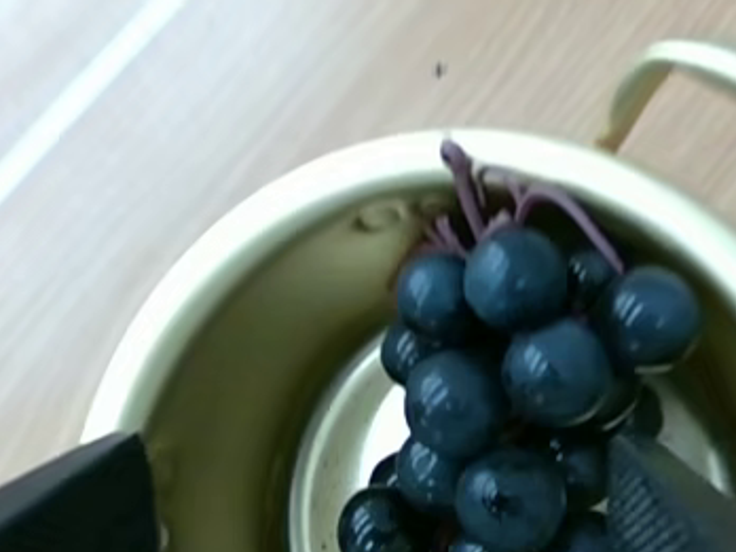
**quick q: the surface at (123, 191) under 23 cm from the cam? Answer in JSON.**
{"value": false}

**Depth to the surface at (534, 485), please. [cm] Answer in JSON.**
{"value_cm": 15.3}

**Has the surface at (58, 11) got more than 20 cm of space between it and the camera? Answer in JSON.**
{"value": true}

